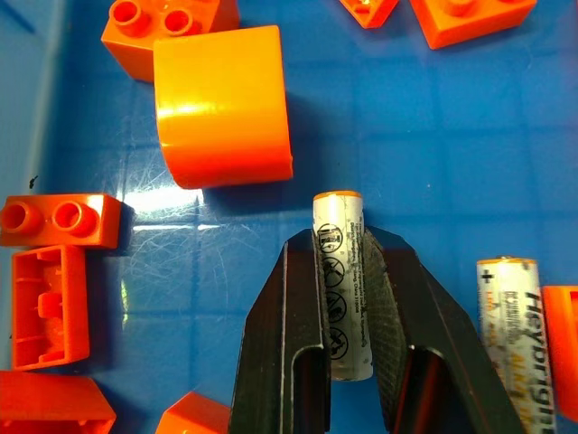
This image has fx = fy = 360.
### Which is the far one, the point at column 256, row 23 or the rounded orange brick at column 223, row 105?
That would be the point at column 256, row 23.

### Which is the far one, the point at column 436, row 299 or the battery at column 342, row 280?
That would be the battery at column 342, row 280.

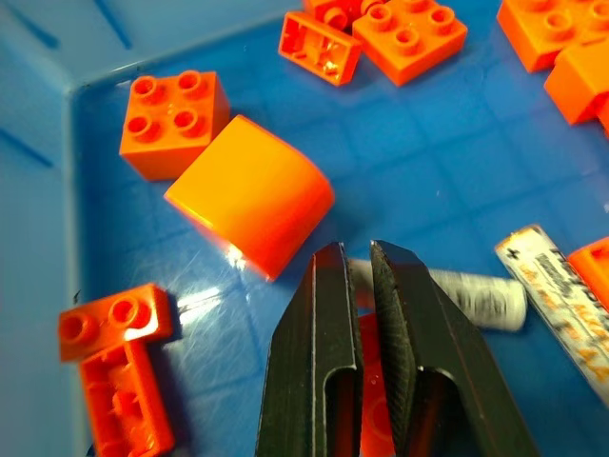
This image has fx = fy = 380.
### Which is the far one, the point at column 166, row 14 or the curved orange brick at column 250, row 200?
That would be the point at column 166, row 14.

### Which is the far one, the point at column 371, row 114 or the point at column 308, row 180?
That would be the point at column 371, row 114.

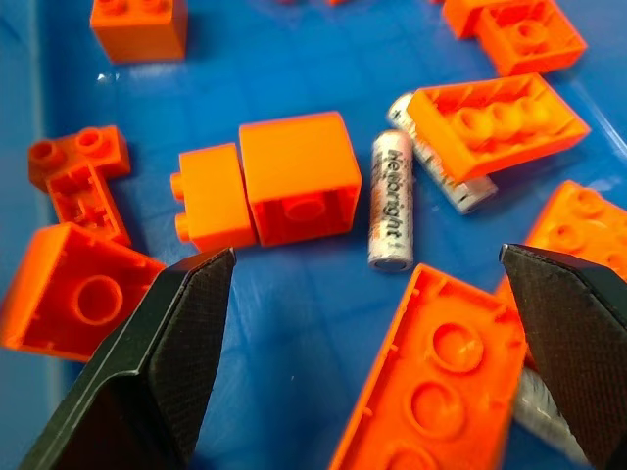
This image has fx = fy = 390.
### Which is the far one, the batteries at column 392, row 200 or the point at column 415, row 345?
That would be the batteries at column 392, row 200.

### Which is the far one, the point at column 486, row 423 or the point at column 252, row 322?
That would be the point at column 252, row 322.

